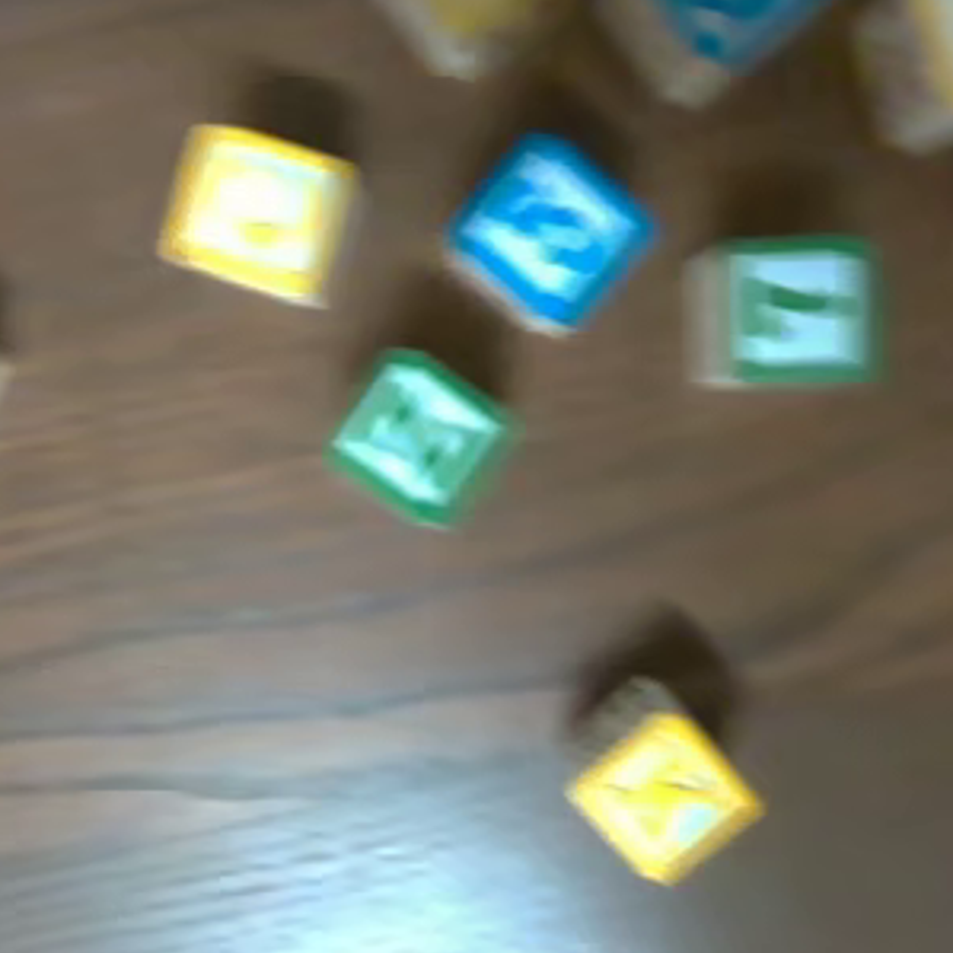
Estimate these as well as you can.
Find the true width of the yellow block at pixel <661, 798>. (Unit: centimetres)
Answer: Somewhere near 3.2 centimetres.
